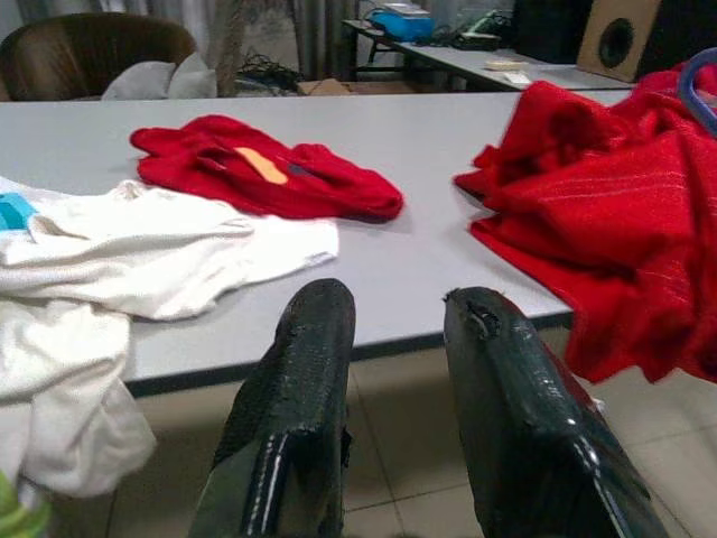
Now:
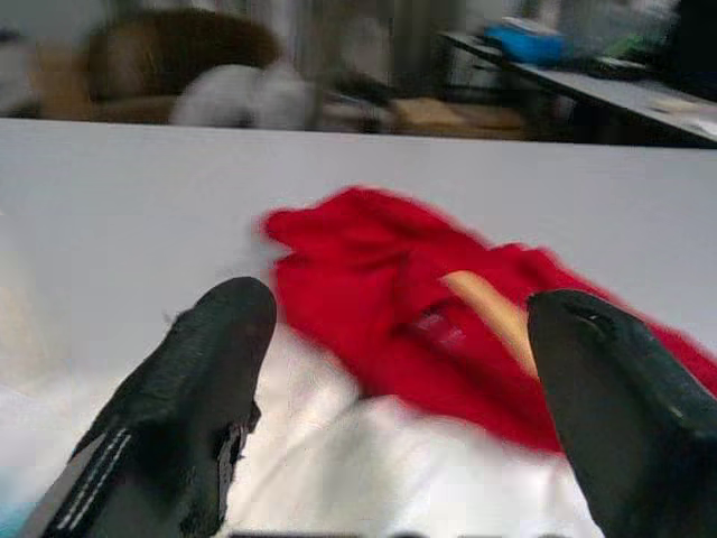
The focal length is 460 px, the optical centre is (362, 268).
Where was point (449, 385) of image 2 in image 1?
[219, 192]
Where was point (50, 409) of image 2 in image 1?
out of view
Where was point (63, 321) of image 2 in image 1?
out of view
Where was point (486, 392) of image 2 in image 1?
[238, 194]
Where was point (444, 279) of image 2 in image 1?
[228, 149]
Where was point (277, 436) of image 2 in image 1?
[118, 210]
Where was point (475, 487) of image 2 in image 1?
[212, 218]
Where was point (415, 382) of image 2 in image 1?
[199, 191]
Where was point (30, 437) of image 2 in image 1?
out of view
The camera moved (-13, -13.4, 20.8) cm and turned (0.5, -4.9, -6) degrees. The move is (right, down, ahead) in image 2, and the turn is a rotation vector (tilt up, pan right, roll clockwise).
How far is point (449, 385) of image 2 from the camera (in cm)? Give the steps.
Same point in image 1: (219, 192)
Lens distortion: small
Without the rotation = (219, 192) rotated by (-0.5, 4.9, 6) degrees = (269, 186)
Parallax in y = 186 - 385 = -199 px
Pixels from centre = 186 - 268 = -82 px
Depth = (focal length * move down - pixels from centre * move ahead) / parallax = (460 * (-13.4) - (-82) * 20.8) / (-199) = (-6164 - (-1705.6)) / (-199) = -4458.4 / (-199) = 22.4 cm
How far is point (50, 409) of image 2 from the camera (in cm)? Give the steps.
Same point in image 1: out of view, so can't triangulate
Estimated depth ~ 18.6 cm
